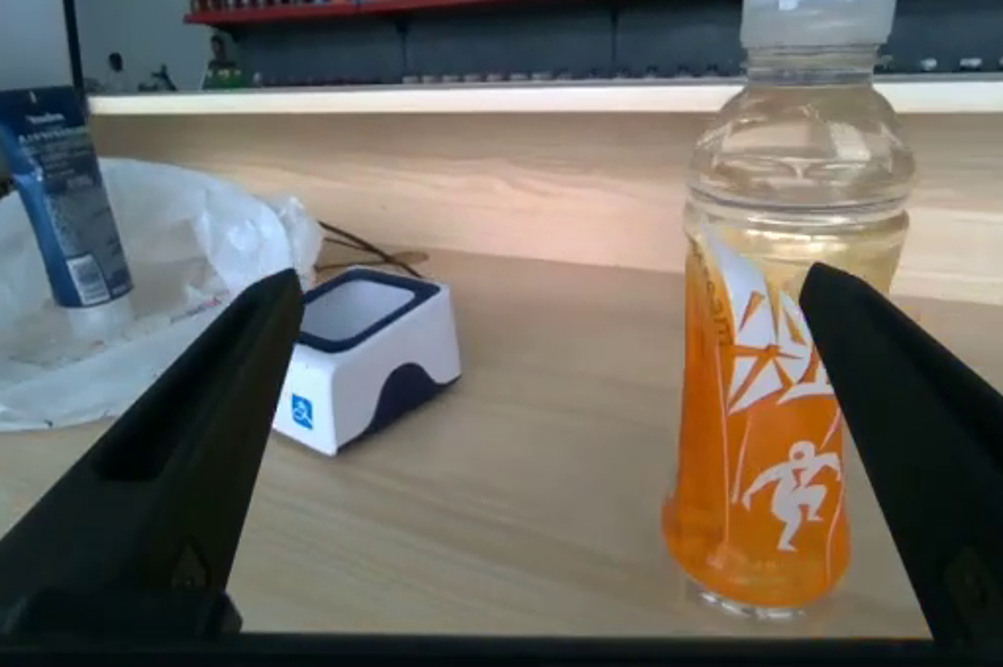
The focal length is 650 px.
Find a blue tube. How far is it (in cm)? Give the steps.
Position in the image: (57, 197)
Endpoints: (28, 88), (87, 306)
Span in the image = √((87 - 28)² + (306 - 88)²) = 226 px
Physical span ≈ 17.3 cm
Depth = focal length × physical span / span in the image = 650 × 17.3 / 226 = 49.8 cm
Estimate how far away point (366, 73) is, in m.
2.13
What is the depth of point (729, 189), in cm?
18.8
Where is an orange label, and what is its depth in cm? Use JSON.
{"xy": [791, 336], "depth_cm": 19.5}
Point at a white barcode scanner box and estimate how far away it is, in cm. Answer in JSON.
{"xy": [366, 354], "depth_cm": 35.8}
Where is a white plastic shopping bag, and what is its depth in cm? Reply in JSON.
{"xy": [0, 336], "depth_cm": 51.5}
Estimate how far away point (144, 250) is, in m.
0.59
